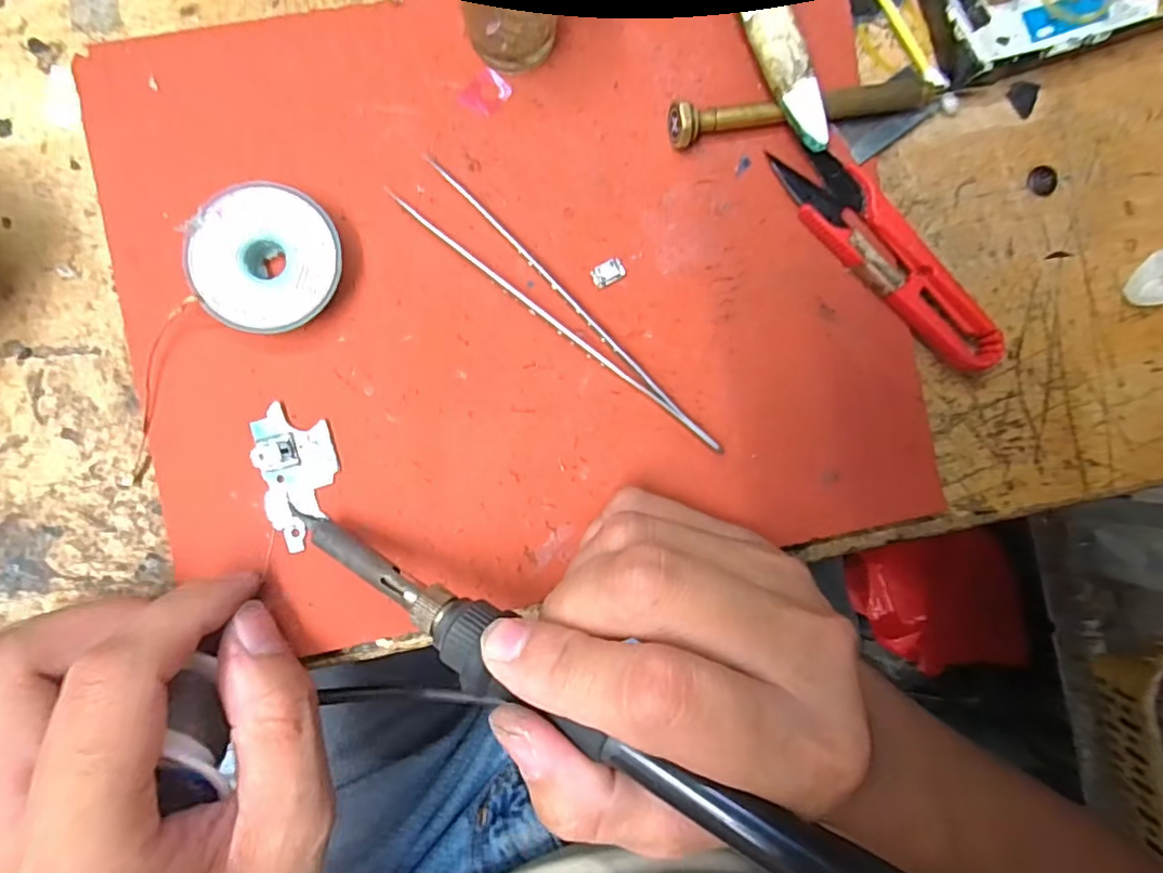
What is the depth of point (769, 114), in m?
0.197
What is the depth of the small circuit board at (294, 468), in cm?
19.5
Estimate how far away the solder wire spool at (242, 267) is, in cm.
19.1
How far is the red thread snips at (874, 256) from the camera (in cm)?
20.7
